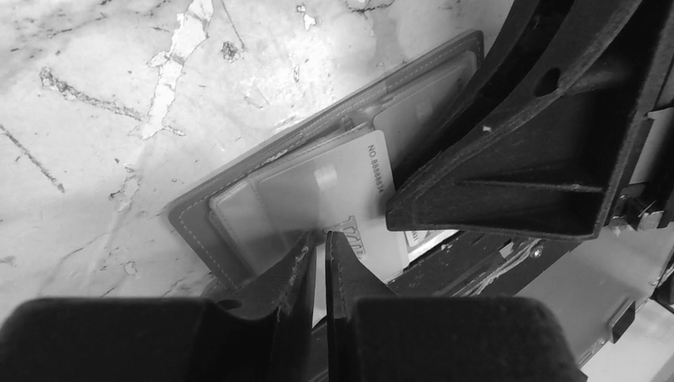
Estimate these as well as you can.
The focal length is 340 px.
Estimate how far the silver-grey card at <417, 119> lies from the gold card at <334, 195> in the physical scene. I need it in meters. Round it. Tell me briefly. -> That's roughly 0.06m.
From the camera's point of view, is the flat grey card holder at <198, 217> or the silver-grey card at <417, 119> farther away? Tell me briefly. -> That would be the silver-grey card.
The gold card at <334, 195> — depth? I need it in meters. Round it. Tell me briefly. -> That's 0.15m.
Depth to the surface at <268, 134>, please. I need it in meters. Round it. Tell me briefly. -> It's about 0.13m away.
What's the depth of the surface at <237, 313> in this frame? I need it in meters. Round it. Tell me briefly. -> Somewhere near 0.07m.
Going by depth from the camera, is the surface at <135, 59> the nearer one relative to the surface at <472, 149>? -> Yes
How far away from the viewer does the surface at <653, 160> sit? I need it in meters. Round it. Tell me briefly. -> 0.11m from the camera.
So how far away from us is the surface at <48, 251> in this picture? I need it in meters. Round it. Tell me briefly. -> Its depth is about 0.11m.
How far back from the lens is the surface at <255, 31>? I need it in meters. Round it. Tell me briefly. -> The depth is 0.11m.
